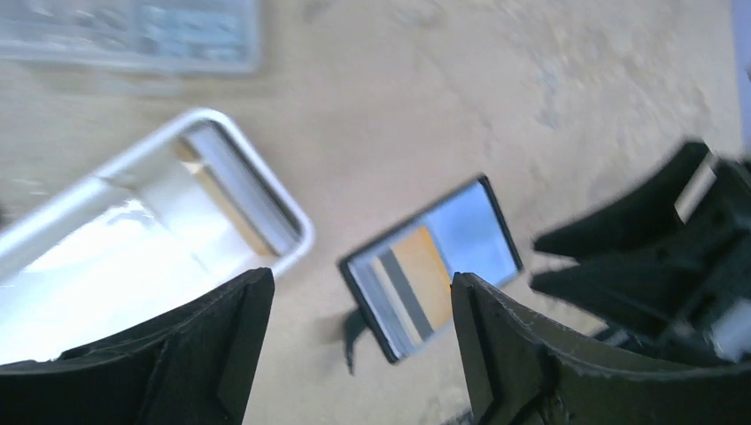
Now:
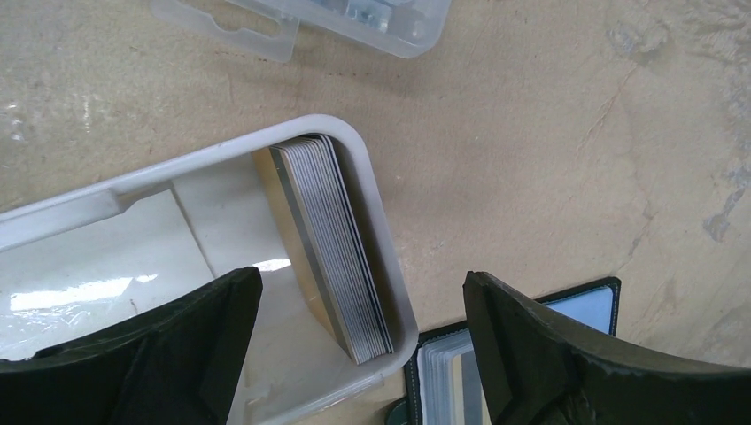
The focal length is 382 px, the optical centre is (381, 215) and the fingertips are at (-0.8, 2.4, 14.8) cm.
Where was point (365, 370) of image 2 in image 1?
[286, 255]
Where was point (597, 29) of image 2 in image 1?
[384, 18]
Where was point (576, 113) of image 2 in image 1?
[395, 72]
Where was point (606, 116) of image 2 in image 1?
[418, 68]
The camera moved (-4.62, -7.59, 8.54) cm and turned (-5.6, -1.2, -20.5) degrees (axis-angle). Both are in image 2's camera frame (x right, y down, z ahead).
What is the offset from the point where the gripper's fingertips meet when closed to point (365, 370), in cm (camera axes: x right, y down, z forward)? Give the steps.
In image 1: (286, 255)
Lens distortion: small
Without the rotation = (286, 255) rotated by (5.6, 1.2, 20.5) degrees = (293, 184)
Shift in y = 184 − 370 = -186 px
Pixels from centre = 184 − 215 = -31 px
Depth = (focal length × move down − pixels from centre × move ahead) / shift = (382 × (-7.59) − (-31) × 8.54) / (-186) = (-2899.38 − (-264.74)) / (-186) = -2634.64 / (-186) = 14.2 cm
Right of the camera = (x − centre x) × depth / focal length = (365 − 381) × 14.2 / 382 = -0.6 cm
Down from the camera = (y − centre y) × depth / focal length = (370 − 215) × 14.2 / 382 = 5.8 cm
Offset = (right, down, depth) − fingertips = (-0.6, 5.8, 14.2) − (-0.8, 2.4, 14.8) = (0.2, 3.4, -0.6) cm
Would closing now pinch that exact spot? maybe
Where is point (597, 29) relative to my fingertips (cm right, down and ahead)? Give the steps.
In image 1: (384, 18)
Lens distortion: small
Without the rotation = (384, 18) rotated by (5.6, 1.2, 20.5) degrees = (472, -16)
Shift in x = 472 − 597 = -125 px
Pixels from centre = 472 − 381 = 91 px
Depth = (focal length × move right − pixels from centre × move ahead) / shift = (382 × (-4.62) − 91 × 8.54) / (-125) = (-1764.84 − 777.14) / (-125) = -2541.98 / (-125) = 20.3 cm
Right of the camera ≈ 11.6 cm
Down from the camera ≈ -10.0 cm
Offset = (right, down, depth) − fingertips = (11.6, -10.0, 20.3) − (-0.8, 2.4, 14.8) = (12.4, -12.4, 5.5) cm
Would closing now pinch that exact spot? no
